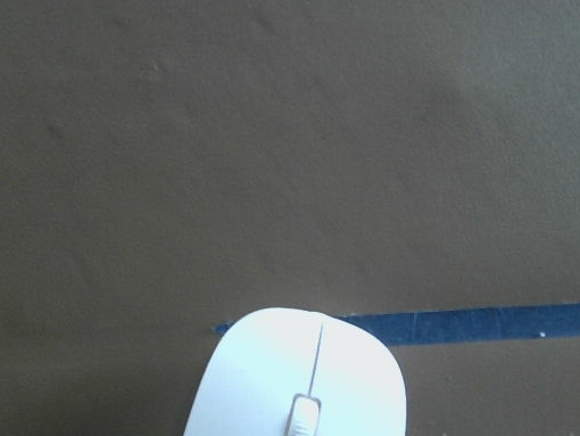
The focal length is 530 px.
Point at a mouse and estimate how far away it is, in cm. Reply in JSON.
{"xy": [293, 414], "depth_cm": 13.1}
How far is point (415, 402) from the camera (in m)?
0.16
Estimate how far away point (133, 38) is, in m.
0.15
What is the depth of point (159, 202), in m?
0.15
